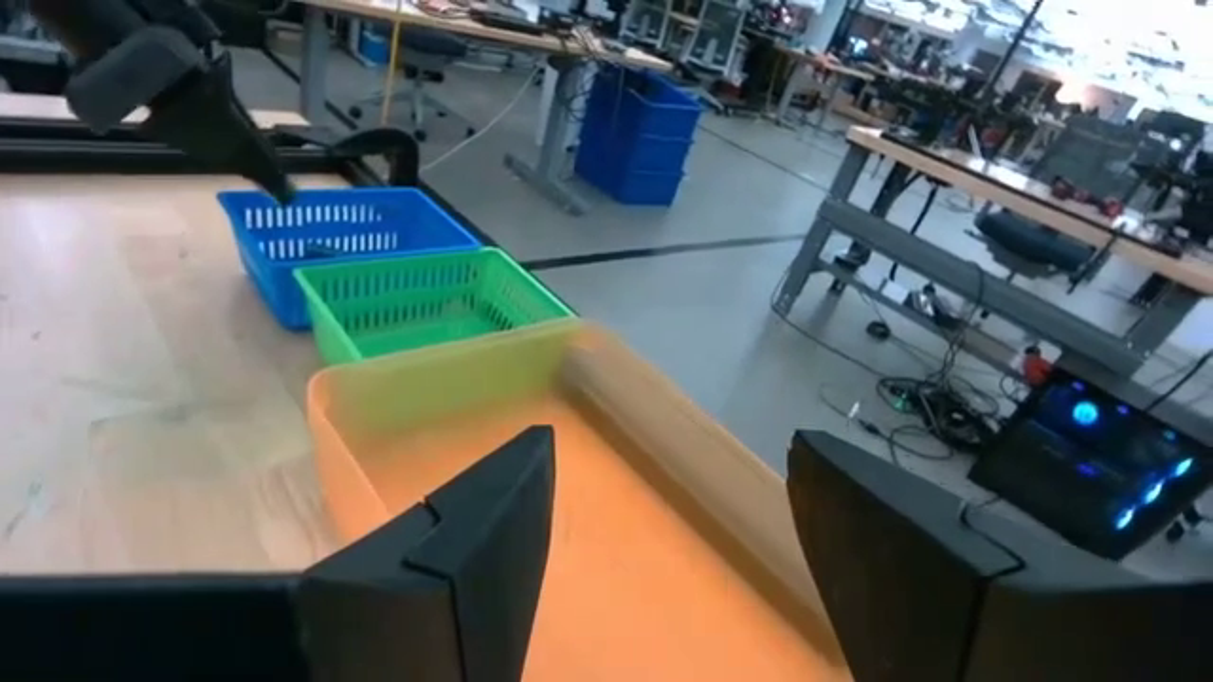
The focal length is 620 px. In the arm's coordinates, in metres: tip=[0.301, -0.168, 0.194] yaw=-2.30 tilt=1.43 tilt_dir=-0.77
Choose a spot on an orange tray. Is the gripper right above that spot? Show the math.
Orange tray: pixel (679, 599)
Spot straight below the gripper: below the picture
Offset right in the picture ~ 0.075 m
Offset up in the picture ~ 0.128 m
Picture right, in the arm's axes = (cos(yaw), sin(yaw)) = (cos(-2.30), sin(-2.30)) = (-0.666, -0.746)
Picture up, in the arm's axes = (-sin(yaw), cos(yaw)) = (0.746, -0.666)
Move = offset right * picture right + offset up * picture up = 0.075 * (-0.666, -0.746) + 0.128 * (0.746, -0.666) = (0.046, -0.141) m
Goal = tip + move = (0.301, -0.168) + (0.046, -0.141) = (0.347, -0.309) m
Distance to move = sqrt(0.046**2 + (-0.141)**2) = 0.148 m
Lined up (within 0.02 m)? 0.148 >= 0.02, so no
